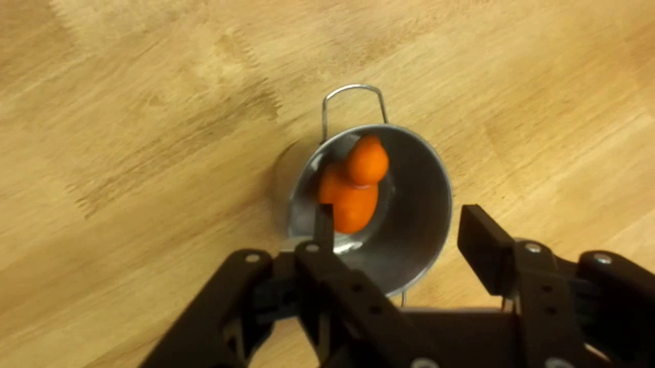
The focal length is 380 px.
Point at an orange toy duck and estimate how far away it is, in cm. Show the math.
Location: (351, 178)
Opposite edges: (336, 231), (366, 135)
Size in pixels = sqrt((366 - 336)^2 + (231 - 135)^2) = 101 px
True size ≈ 5.8 cm
Depth = focal length * true size / size in pixels = 380 * 5.8 / 101 = 21.8 cm
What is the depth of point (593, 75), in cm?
30.2
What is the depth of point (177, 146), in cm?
23.0
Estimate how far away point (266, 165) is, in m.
0.245
